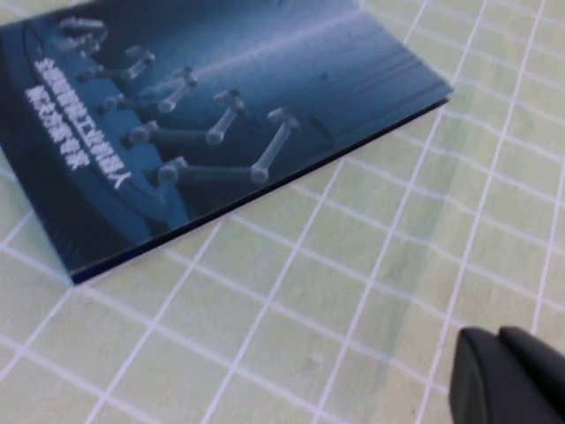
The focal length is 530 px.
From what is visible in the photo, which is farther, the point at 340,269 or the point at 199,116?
the point at 199,116

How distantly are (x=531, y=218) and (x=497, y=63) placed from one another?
156 millimetres

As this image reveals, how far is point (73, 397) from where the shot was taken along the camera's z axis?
0.251 metres

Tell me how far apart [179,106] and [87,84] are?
6.1 cm

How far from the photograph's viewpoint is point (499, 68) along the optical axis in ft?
1.457

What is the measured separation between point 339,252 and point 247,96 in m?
0.131

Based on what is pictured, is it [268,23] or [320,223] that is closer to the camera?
[320,223]

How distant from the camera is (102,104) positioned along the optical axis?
0.347 meters

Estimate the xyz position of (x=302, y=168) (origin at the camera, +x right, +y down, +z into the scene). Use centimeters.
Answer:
(1.4, -3.6, 34.7)

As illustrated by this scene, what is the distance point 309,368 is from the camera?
0.908 ft

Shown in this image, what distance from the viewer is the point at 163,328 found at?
0.278 metres

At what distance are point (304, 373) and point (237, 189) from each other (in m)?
0.118

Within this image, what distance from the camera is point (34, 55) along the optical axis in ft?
1.189

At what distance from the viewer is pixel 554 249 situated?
34.9 centimetres

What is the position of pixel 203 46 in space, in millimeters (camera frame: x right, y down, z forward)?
(-56, -129, 392)

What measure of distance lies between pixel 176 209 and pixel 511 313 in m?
0.205

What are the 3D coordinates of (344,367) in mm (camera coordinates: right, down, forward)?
(33, 75, 280)

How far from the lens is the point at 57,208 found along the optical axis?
30.2 cm

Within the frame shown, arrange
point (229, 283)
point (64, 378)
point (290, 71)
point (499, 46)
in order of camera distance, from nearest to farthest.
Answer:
point (64, 378), point (229, 283), point (290, 71), point (499, 46)

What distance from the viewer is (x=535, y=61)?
0.457m

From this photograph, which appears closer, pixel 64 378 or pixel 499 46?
pixel 64 378

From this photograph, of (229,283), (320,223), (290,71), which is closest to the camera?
(229,283)

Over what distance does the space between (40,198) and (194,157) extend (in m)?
0.092
